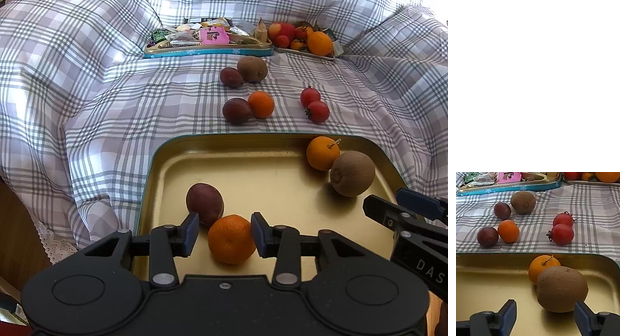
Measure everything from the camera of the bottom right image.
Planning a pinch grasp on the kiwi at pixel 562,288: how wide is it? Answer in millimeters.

59 mm.

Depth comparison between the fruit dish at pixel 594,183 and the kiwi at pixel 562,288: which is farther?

The fruit dish.

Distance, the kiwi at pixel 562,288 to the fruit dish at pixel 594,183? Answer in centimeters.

40.1 cm.

